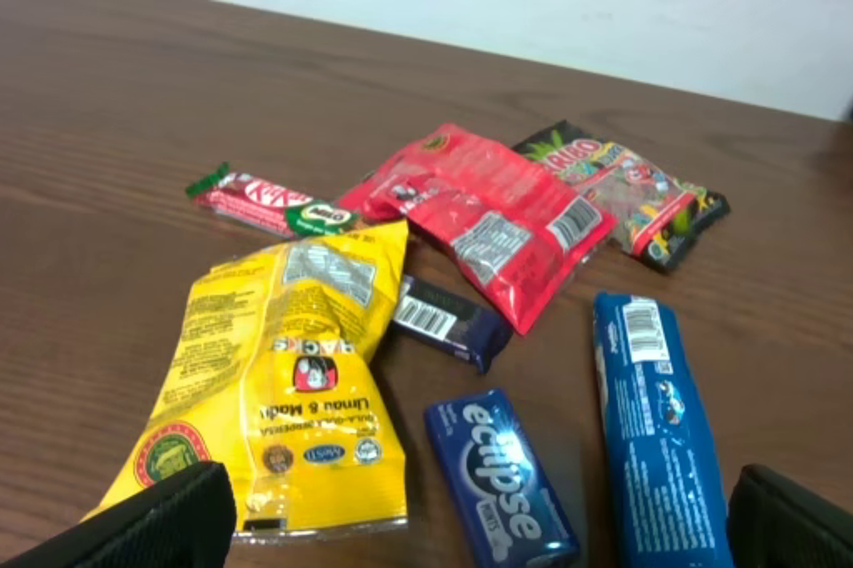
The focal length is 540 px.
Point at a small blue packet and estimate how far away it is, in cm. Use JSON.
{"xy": [518, 533], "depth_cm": 20.4}
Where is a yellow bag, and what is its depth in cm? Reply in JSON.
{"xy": [267, 407], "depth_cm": 20.3}
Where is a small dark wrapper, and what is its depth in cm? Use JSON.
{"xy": [437, 317], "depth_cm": 28.0}
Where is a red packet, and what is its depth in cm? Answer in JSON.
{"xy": [515, 225], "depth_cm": 31.2}
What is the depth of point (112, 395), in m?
0.244
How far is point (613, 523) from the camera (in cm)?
23.4
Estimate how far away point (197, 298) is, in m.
0.248
